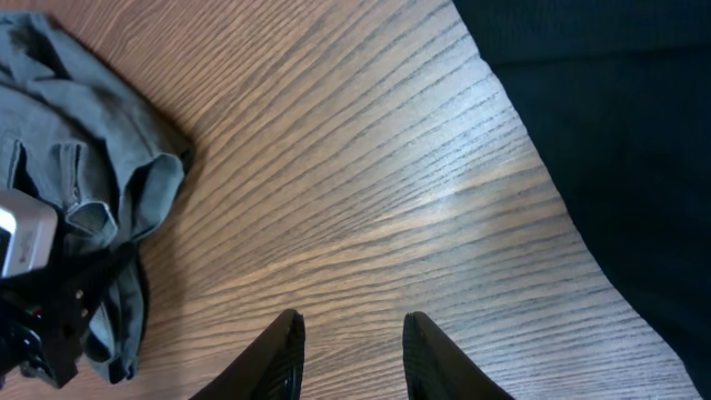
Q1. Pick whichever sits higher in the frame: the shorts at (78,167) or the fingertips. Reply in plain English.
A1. In the frame, the shorts at (78,167) appears higher than the fingertips.

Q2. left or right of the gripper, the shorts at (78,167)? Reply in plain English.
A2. It's left for the shorts at (78,167).

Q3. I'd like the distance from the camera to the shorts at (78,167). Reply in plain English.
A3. 241 mm, roughly.

